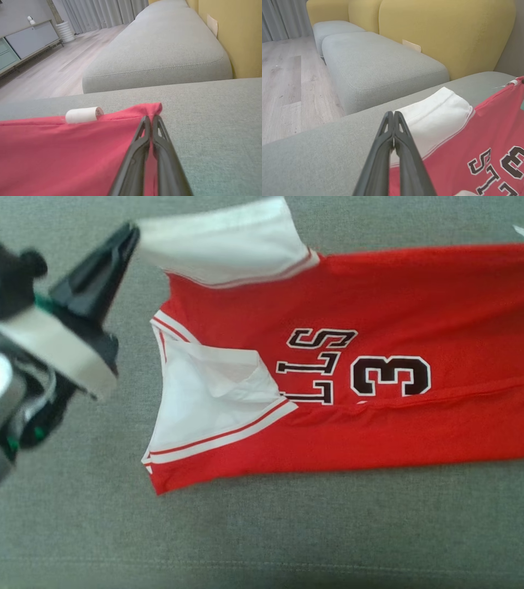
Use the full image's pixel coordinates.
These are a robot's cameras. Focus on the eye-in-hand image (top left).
So how long's the small white tag at column 83, row 114? Use inches. Answer: 1.2
